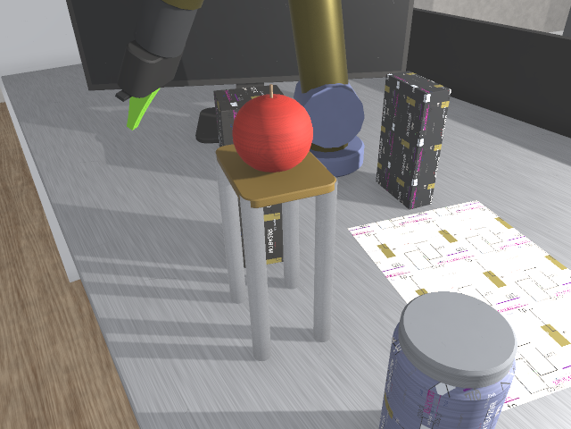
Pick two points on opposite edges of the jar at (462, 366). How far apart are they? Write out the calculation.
Actual size ≈ 7.4 cm
Opposite edges: (390, 356), (513, 374)
Size in pixels = √((513 − 390)² + (374 − 356)²) = 124 px
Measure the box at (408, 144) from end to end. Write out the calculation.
Actual size ≈ 17.6 cm
Opposite edges: (399, 200), (419, 76)
Size in pixels = √((419 − 399)² + (200 − 76)²) = 126 px
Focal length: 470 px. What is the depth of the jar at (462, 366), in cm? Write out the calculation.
Distance from the camera = focal length × actual size ÷ size in pixels = 470 × 7.4 ÷ 124 = 28.0 cm
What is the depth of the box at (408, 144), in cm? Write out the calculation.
Distance from the camera = focal length × actual size ÷ size in pixels = 470 × 17.6 ÷ 126 = 65.7 cm
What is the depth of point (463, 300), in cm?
31.7
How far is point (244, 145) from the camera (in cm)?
36.2
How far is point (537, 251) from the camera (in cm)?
58.7
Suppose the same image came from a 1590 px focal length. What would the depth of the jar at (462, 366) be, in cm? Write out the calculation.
Distance from the camera = focal length × actual size ÷ size in pixels = 1590 × 7.4 ÷ 124 = 94.9 cm
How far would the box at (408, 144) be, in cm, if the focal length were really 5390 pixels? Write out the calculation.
Distance from the camera = focal length × actual size ÷ size in pixels = 5390 × 17.6 ÷ 126 = 752.9 cm
